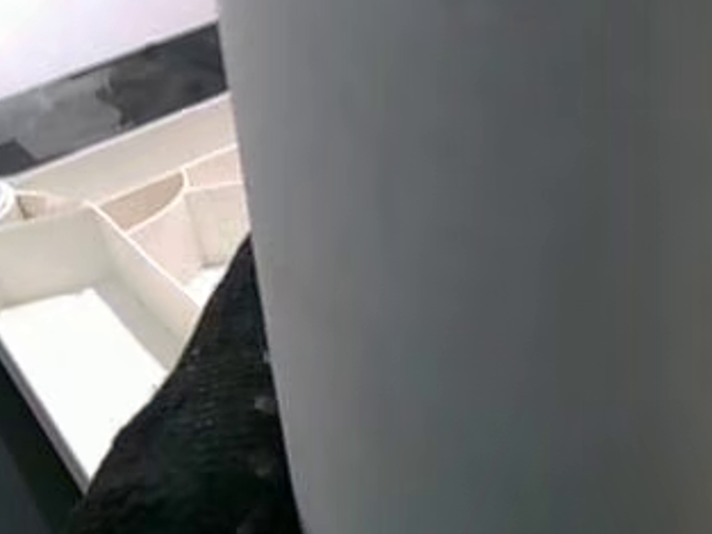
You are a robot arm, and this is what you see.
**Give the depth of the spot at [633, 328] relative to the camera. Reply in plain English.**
The distance between the lens and the spot at [633, 328] is 49 millimeters.

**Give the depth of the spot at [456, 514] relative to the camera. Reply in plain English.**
The distance between the lens and the spot at [456, 514] is 52 millimeters.

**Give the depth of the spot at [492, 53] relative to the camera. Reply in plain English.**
The distance between the lens and the spot at [492, 53] is 44 millimeters.

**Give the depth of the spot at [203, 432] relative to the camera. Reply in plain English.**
The distance between the lens and the spot at [203, 432] is 64 millimeters.

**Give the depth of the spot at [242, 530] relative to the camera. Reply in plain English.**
The distance between the lens and the spot at [242, 530] is 60 millimeters.

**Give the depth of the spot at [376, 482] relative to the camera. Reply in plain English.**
The distance between the lens and the spot at [376, 482] is 53 millimeters.

